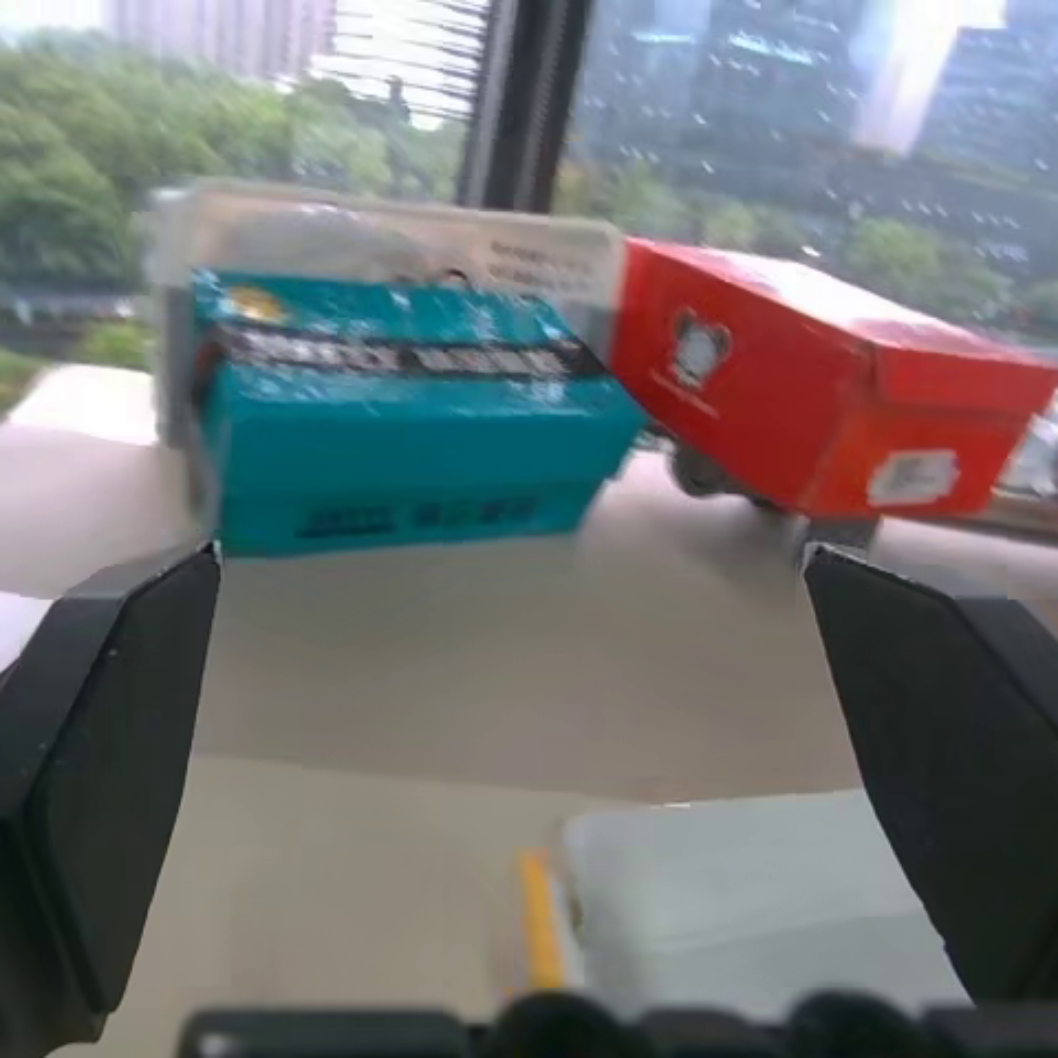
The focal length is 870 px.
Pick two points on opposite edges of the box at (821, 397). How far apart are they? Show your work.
Real size ≈ 21.4 cm
Edge pixels: (620, 317), (998, 468)
Apparent size = √((998 - 620)² + (468 - 317)²) = 407 px
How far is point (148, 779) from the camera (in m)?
0.079
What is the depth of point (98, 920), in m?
0.069
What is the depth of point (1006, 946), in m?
0.070
